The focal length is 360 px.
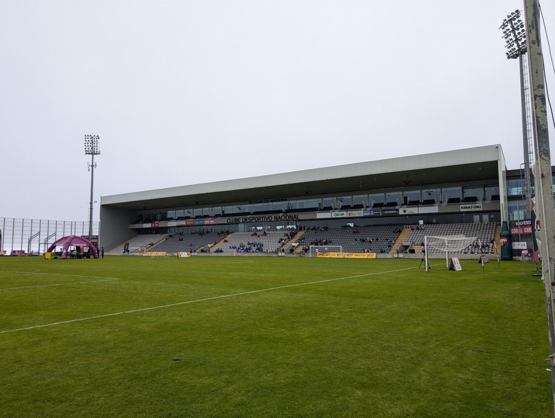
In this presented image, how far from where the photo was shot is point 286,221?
201 feet

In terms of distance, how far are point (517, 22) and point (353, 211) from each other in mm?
29030

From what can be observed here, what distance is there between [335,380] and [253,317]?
385 cm

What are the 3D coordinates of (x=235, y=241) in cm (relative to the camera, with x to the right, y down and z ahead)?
(-722, 549, 6159)

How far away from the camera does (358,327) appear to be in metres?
7.02

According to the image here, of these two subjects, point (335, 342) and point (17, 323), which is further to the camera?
point (17, 323)

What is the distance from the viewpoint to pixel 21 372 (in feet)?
15.1

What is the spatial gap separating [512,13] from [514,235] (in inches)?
782

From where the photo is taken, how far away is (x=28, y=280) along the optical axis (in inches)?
653

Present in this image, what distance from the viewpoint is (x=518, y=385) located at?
4172 mm

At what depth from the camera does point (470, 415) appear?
3463 mm

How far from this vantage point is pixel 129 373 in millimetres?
4559

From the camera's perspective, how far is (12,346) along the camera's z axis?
5.86m

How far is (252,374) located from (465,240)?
116 feet

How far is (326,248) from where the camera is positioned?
50000mm

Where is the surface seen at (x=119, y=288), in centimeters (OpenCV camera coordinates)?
(-595, 299, 1359)

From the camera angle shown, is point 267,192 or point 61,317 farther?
point 267,192

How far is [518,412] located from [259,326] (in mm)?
4499

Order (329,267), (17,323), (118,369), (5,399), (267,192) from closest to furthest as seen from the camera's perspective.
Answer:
(5,399)
(118,369)
(17,323)
(329,267)
(267,192)

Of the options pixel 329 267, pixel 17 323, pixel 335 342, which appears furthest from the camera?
pixel 329 267

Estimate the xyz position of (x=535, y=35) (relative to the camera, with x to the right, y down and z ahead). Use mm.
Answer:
(2033, -1367, 2840)

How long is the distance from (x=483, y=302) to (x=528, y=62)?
8922mm

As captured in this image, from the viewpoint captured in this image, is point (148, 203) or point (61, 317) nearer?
point (61, 317)
